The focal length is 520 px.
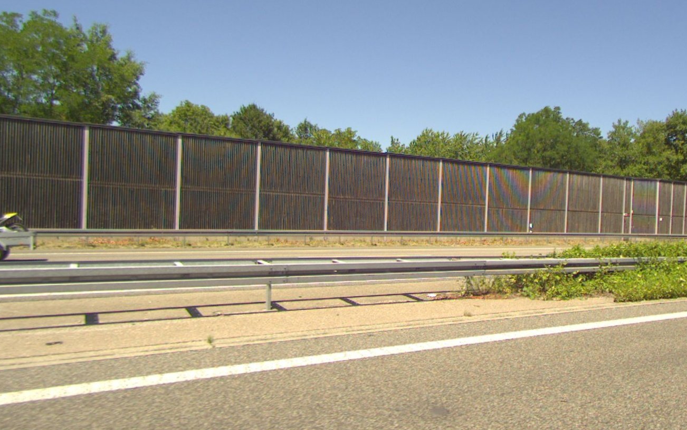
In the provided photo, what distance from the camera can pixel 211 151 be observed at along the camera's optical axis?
91.0ft

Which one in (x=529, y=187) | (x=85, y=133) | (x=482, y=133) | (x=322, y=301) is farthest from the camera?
(x=482, y=133)

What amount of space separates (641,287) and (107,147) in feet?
82.3

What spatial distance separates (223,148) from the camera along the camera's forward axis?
28.0 meters

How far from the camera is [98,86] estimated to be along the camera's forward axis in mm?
32208

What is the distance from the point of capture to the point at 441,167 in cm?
3399

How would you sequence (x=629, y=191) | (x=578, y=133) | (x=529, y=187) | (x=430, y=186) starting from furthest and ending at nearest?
(x=578, y=133), (x=629, y=191), (x=529, y=187), (x=430, y=186)

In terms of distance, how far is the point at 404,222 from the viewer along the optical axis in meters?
32.9

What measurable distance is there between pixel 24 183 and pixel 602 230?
119 ft

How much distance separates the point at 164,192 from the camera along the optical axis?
1057 inches

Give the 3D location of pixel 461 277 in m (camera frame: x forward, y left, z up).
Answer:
(10.10, -2.35, -1.18)

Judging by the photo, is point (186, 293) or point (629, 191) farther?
point (629, 191)

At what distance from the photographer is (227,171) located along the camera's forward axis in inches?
1105

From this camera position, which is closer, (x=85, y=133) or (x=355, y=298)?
(x=355, y=298)

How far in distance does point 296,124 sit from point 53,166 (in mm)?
37154

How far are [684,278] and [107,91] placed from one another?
114 feet

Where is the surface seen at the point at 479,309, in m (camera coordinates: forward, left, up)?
(8.25, -2.22, -1.48)

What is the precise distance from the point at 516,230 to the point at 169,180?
21639 mm

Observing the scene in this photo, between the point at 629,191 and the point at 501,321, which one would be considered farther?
the point at 629,191

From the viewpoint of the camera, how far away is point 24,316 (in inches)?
298

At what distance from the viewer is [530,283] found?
406 inches

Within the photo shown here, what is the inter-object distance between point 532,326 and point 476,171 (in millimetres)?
29087

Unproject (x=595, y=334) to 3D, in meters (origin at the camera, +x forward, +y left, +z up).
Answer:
(6.53, -3.32, -1.52)
